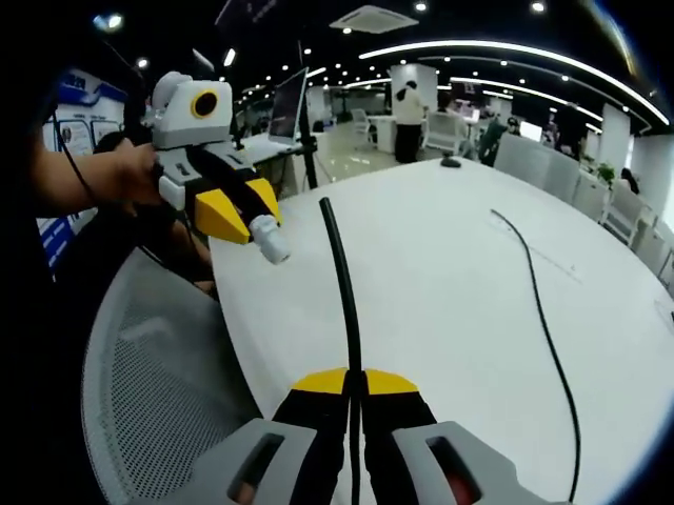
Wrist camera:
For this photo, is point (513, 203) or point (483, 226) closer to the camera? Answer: point (483, 226)
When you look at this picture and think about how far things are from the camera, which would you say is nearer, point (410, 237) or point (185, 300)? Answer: point (185, 300)
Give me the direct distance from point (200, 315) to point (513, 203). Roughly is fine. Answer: 34 inches
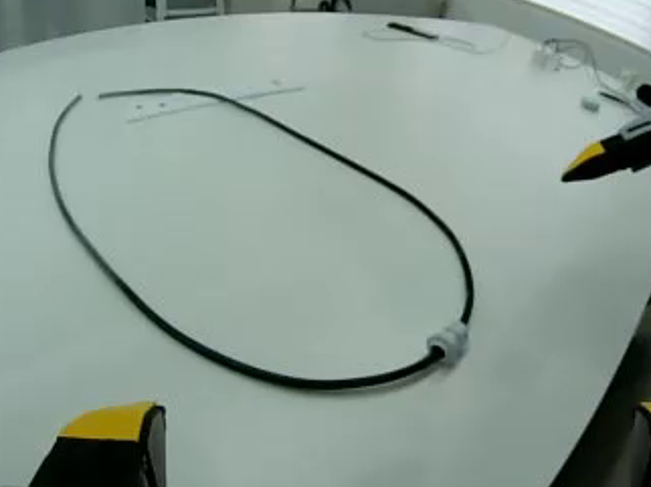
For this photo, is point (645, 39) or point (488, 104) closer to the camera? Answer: point (488, 104)
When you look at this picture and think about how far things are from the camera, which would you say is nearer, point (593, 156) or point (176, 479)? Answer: point (176, 479)
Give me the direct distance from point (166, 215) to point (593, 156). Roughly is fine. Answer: 14 inches
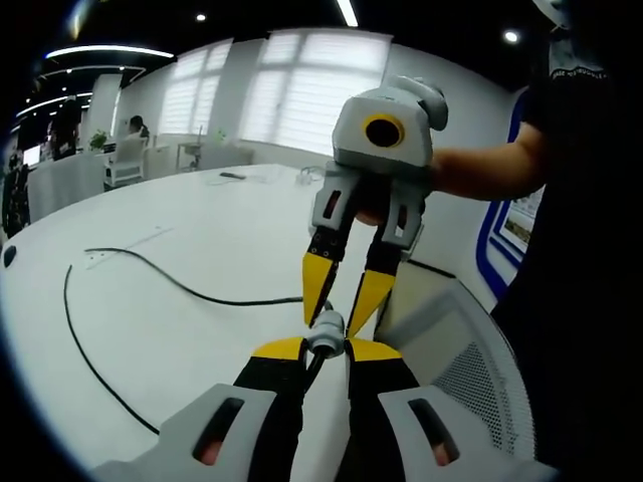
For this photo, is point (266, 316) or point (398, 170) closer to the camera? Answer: point (398, 170)
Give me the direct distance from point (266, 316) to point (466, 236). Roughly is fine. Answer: 101 inches
